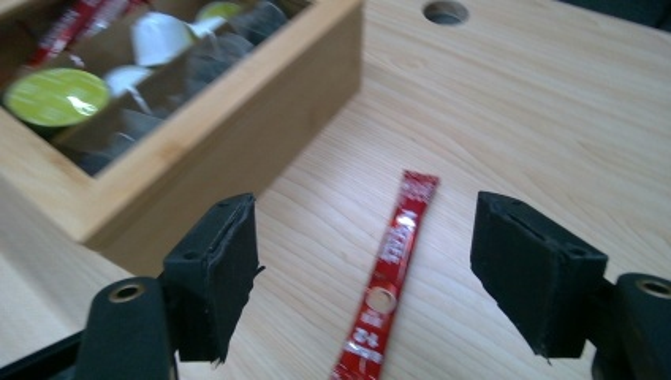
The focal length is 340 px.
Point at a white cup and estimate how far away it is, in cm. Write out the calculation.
Location: (162, 35)
Edges: (133, 43), (189, 31)
Apparent size = √((189 − 133)² + (43 − 31)²) = 57 px
Physical size ≈ 4.2 cm
Distance from the camera = focal length × physical size ÷ apparent size = 340 × 4.2 ÷ 57 = 25.1 cm
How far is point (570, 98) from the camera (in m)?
0.301
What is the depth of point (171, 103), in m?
0.238
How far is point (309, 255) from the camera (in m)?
0.233
